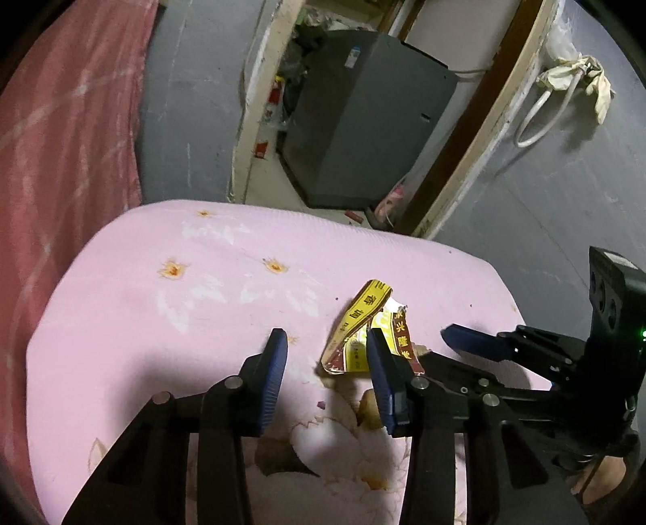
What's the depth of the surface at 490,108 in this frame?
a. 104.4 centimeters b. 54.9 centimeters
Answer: b. 54.9 centimeters
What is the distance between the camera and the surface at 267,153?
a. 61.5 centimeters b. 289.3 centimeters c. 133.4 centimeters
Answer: c. 133.4 centimeters
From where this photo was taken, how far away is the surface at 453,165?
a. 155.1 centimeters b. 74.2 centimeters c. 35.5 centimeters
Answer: b. 74.2 centimeters
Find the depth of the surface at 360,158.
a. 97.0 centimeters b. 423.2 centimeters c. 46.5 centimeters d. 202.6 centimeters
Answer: a. 97.0 centimeters
